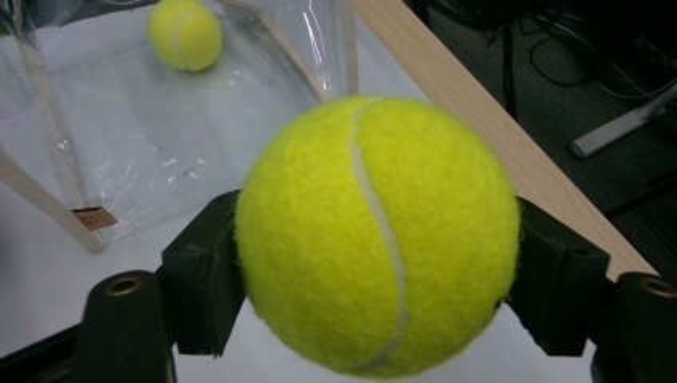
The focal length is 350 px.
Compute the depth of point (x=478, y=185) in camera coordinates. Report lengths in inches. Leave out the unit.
3
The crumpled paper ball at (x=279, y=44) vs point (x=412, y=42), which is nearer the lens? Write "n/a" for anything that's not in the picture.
n/a
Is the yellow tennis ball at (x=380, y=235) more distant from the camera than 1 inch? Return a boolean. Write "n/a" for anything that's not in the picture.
True
